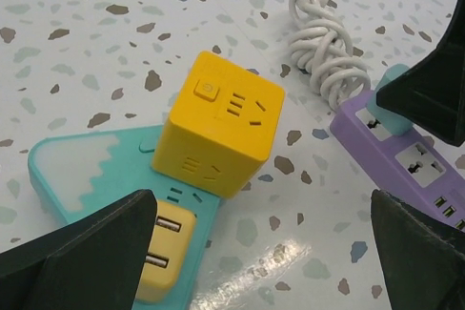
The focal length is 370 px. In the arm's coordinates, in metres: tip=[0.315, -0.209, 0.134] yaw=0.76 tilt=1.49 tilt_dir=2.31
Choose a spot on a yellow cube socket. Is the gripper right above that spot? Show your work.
Yellow cube socket: at (220, 128)
Where the gripper would land: (234, 285)
Gap right in the picture ≈ -0.019 m
Gap up in the picture ≈ 0.055 m
Picture right, in the arm's axes = (cos(yaw), sin(yaw)) = (cos(0.76), sin(0.76)) = (0.725, 0.689)
Picture up, in the arm's axes = (-sin(yaw), cos(yaw)) = (-0.689, 0.725)
Move = gap right × picture right + gap up × picture up = -0.019 × (0.725, 0.689) + 0.055 × (-0.689, 0.725) = (-0.052, 0.027) m
Goal = tip + move = (0.315, -0.209) + (-0.052, 0.027) = (0.263, -0.182) m
Length of the move = √((-0.052)² + 0.027²) = 0.059 m
Lined up (within 0.02 m)? 0.059 ≥ 0.02, so no
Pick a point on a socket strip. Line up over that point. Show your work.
Socket strip: at (404, 166)
Where the gripper would land: (234, 285)
Gap right in the picture ≈ 0.124 m
Gap up in the picture ≈ 0.086 m
Picture right, in the arm's axes = (cos(yaw), sin(yaw)) = (cos(0.76), sin(0.76)) = (0.725, 0.689)
Picture up, in the arm's axes = (-sin(yaw), cos(yaw)) = (-0.689, 0.725)
Move = gap right × picture right + gap up × picture up = 0.124 × (0.725, 0.689) + 0.086 × (-0.689, 0.725) = (0.031, 0.148) m
Goal = tip + move = (0.315, -0.209) + (0.031, 0.148) = (0.346, -0.061) m
Length of the move = √(0.031² + 0.148²) = 0.151 m
Lined up already (within 0.02 m)? 0.151 ≥ 0.02, so no
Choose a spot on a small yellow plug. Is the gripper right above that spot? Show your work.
Small yellow plug: at (175, 221)
Where the gripper would land: (234, 285)
Gap right in the picture ≈ -0.036 m
Gap up in the picture ≈ 0.007 m
Picture right, in the arm's axes = (cos(yaw), sin(yaw)) = (cos(0.76), sin(0.76)) = (0.725, 0.689)
Picture up, in the arm's axes = (-sin(yaw), cos(yaw)) = (-0.689, 0.725)
Move = gap right × picture right + gap up × picture up = -0.036 × (0.725, 0.689) + 0.007 × (-0.689, 0.725) = (-0.031, -0.020) m
Goal = tip + move = (0.315, -0.209) + (-0.031, -0.020) = (0.284, -0.229) m
Length of the move = √((-0.031)² + (-0.020)²) = 0.037 m
Lined up (within 0.02 m)? 0.037 ≥ 0.02, so no
